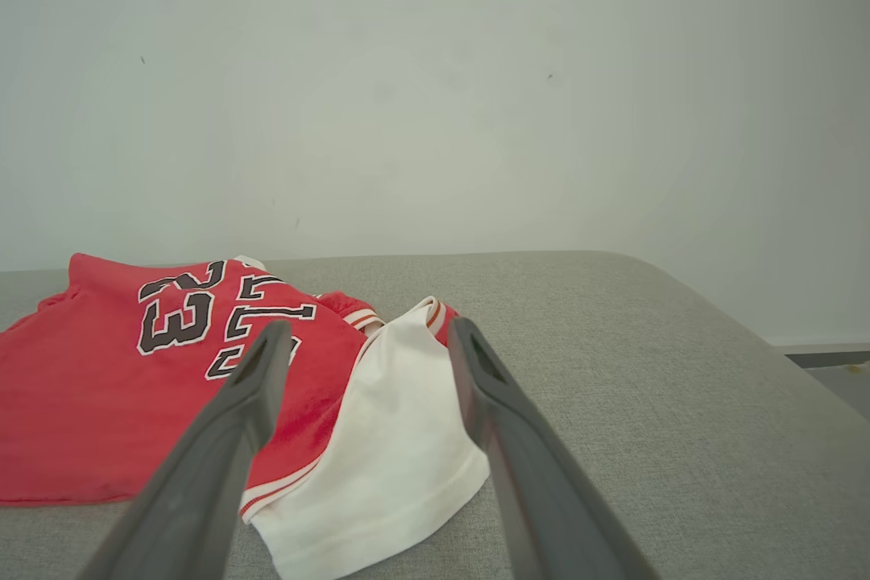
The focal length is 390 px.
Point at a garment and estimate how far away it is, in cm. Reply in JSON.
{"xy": [402, 468], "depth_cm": 20.4}
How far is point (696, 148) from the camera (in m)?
0.588
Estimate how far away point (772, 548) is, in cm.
18.1
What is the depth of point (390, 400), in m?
0.221
